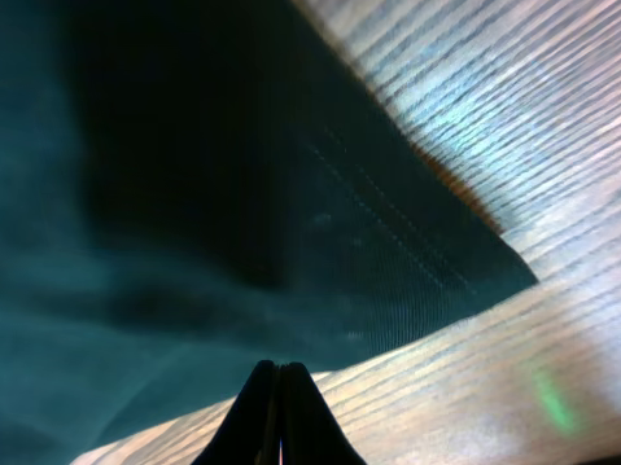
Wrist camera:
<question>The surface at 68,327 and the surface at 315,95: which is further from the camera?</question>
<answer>surface at 68,327</answer>
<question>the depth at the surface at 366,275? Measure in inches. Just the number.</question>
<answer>5.2</answer>
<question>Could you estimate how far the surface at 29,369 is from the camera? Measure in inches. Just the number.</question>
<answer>5.8</answer>
